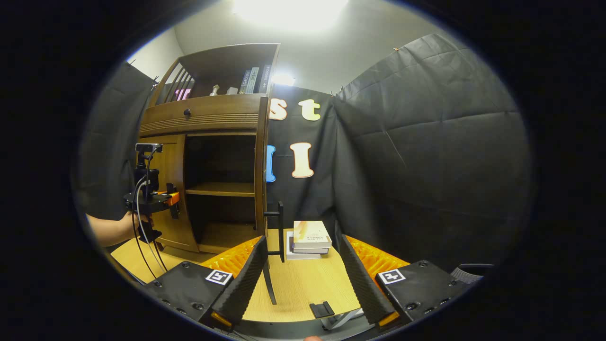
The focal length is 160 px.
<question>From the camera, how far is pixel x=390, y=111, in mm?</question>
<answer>about 626mm</answer>
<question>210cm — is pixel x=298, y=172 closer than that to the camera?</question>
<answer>yep</answer>
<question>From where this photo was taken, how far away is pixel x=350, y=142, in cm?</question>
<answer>about 102.4cm</answer>
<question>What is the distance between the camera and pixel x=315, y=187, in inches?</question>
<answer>about 49.3in</answer>
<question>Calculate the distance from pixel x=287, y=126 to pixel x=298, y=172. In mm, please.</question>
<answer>about 447mm</answer>
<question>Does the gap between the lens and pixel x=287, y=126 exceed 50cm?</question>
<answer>yep</answer>
